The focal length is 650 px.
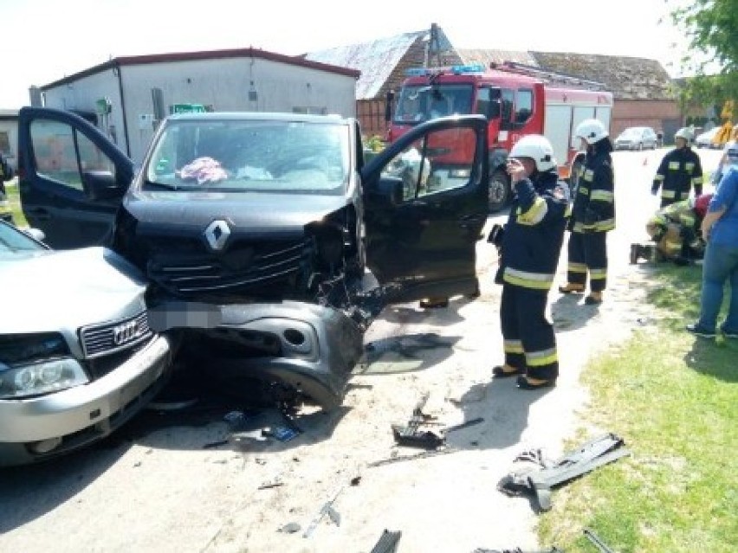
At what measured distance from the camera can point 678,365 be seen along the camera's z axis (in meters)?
4.92

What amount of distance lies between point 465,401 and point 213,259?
6.33 ft

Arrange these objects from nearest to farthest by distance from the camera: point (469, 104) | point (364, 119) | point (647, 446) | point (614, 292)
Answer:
point (647, 446) → point (614, 292) → point (469, 104) → point (364, 119)

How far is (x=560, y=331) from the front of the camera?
19.6 feet

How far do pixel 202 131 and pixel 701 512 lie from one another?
4141 millimetres

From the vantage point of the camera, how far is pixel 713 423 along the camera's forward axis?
389 cm

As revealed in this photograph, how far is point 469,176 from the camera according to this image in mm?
5582

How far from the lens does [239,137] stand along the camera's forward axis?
504 cm

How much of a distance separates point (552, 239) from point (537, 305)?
47 centimetres

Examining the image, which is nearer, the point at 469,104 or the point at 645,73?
the point at 469,104

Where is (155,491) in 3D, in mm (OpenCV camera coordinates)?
(-1091, 1102, 3336)

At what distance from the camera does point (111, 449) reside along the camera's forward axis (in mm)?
3781

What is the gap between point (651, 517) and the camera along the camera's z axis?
296cm

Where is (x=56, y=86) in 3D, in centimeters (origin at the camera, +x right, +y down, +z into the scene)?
(-1154, -704, 2414)

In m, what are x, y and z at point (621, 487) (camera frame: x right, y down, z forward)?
(1.24, 1.04, 3.21)

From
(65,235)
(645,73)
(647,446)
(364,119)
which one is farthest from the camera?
(645,73)

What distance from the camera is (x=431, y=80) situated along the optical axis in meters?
12.4

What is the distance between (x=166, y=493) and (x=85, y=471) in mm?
573

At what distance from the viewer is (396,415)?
421cm

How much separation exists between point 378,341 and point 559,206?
2032 millimetres

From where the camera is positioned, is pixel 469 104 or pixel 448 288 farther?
pixel 469 104

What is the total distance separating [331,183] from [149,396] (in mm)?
1995

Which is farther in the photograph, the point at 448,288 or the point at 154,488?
the point at 448,288
